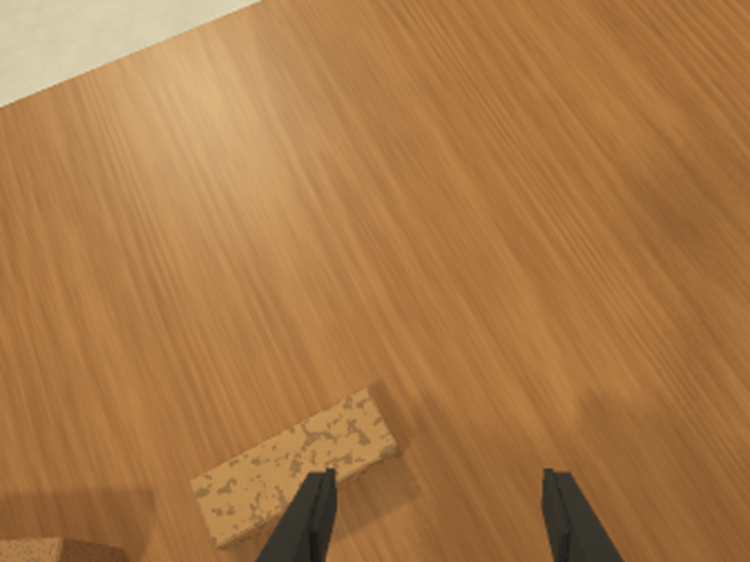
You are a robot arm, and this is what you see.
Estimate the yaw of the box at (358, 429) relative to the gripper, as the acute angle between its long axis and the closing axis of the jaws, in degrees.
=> 29°.
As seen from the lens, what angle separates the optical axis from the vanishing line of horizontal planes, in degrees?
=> 63°.
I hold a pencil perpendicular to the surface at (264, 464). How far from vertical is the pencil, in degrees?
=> 0°.
